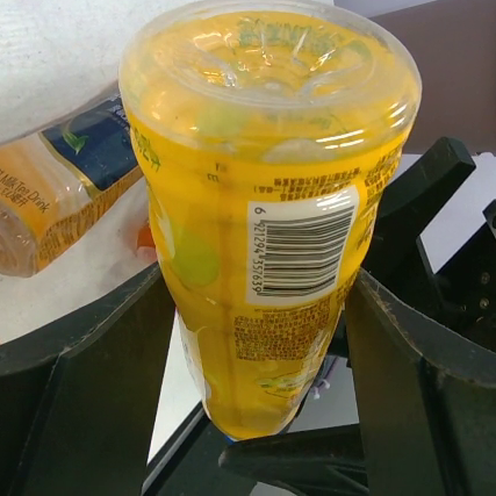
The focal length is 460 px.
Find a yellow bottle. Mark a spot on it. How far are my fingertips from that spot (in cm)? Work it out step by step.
Where the fingertips would meet: pixel (258, 275), depth ≈ 14.9 cm
Yellow bottle: pixel (19, 202), depth ≈ 21.7 cm
Forward = object depth - fingertip depth = 21.7 - 14.9 = 6.8 cm
Right of the fingertips ≈ -11.7 cm
Down from the fingertips ≈ -2.7 cm
Total distance = √(forward² + right² + down²) = √(6.8² + (-11.7)² + (-2.7)²) = 13.8 cm
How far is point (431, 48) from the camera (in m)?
0.466
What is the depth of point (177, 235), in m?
0.101
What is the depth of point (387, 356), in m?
0.094
